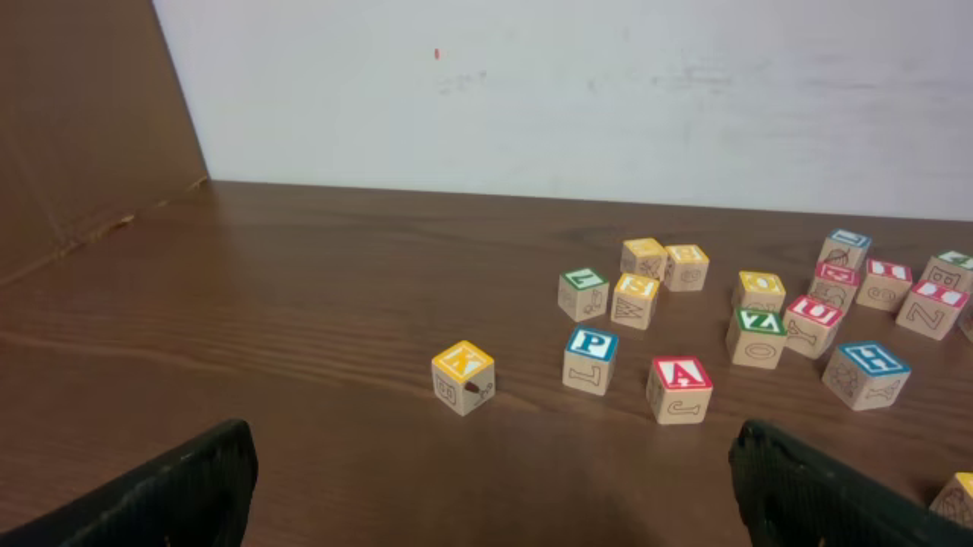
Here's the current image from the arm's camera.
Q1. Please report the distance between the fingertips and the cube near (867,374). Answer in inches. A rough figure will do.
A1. The cube near (867,374) lies roughly 12 in from the fingertips.

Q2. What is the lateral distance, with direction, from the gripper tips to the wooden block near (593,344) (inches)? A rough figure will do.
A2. The lateral offset of the wooden block near (593,344) from the gripper fingertips is 3 in to the right.

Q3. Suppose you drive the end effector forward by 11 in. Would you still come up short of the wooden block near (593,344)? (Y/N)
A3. N.

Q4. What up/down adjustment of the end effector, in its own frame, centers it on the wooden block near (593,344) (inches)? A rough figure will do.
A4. The up/down move of the end effector in its own frame that lines it up with the wooden block near (593,344) is 5 in down.

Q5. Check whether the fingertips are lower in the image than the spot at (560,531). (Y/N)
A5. N.

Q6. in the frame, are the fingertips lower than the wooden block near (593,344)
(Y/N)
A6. Y.

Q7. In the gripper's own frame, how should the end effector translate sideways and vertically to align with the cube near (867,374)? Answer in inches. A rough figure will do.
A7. To center the cube near (867,374) on the tool axis, the gripper moves 9 in to the right and 5 in down.

